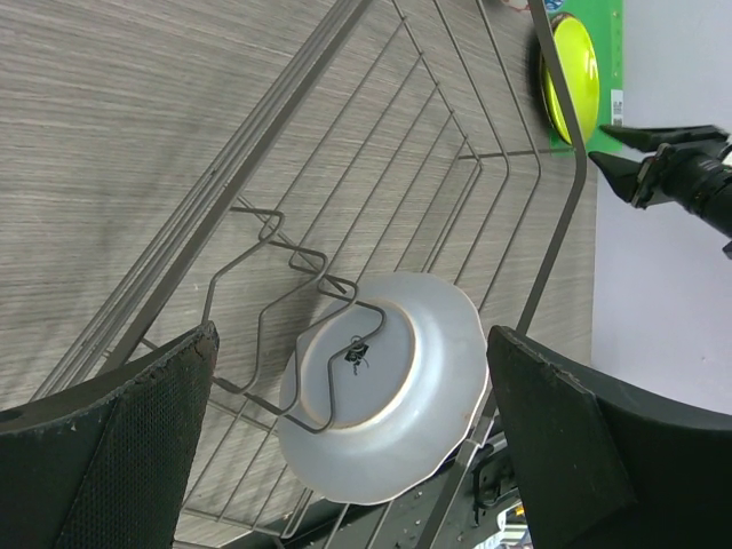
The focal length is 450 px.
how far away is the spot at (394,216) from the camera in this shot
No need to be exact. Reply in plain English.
The estimated depth of the spot at (394,216) from the camera is 15 inches.
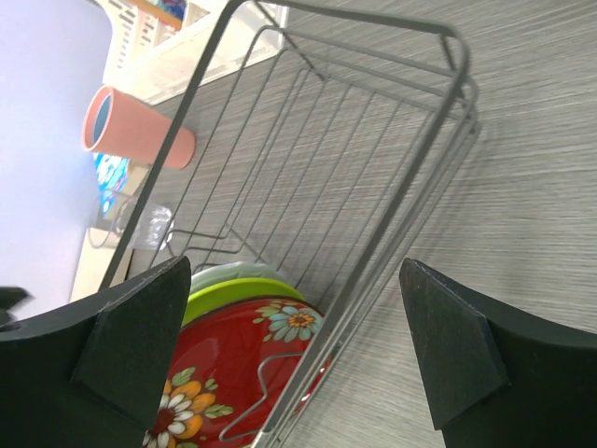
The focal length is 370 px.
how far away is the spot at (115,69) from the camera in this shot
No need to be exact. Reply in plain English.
The estimated depth of the spot at (115,69) from the camera is 23 inches.
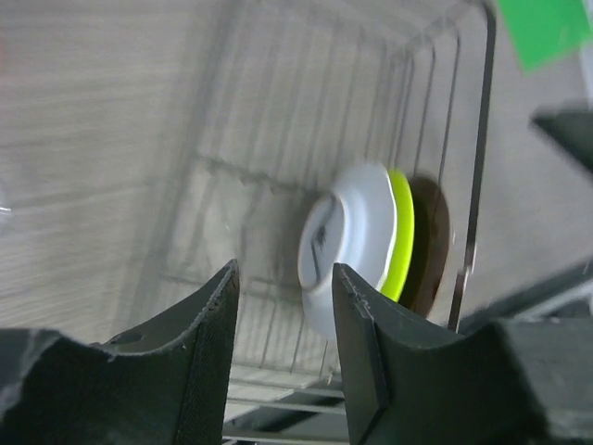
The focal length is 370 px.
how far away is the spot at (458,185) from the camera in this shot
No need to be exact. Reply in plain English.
The estimated depth of the spot at (458,185) from the camera is 18 inches.
